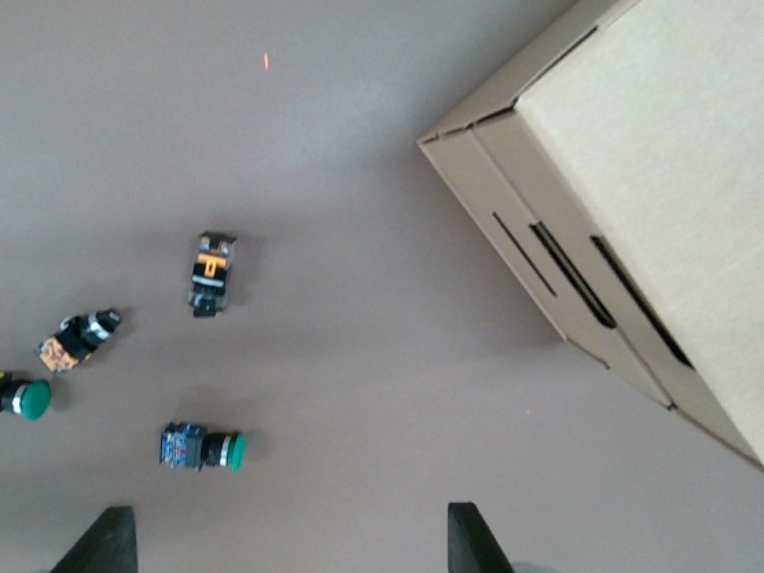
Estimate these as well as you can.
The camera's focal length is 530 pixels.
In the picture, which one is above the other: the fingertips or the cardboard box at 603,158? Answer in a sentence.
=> The cardboard box at 603,158 appears above the fingertips in the picture.
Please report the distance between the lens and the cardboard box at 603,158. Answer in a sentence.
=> The cardboard box at 603,158 lies at roughly 23.3 cm from the camera.
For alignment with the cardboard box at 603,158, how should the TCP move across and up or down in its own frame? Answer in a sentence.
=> The in-plane displacement from the gripper axis to the cardboard box at 603,158 amounts to 13.4 cm right and 12.2 cm up.
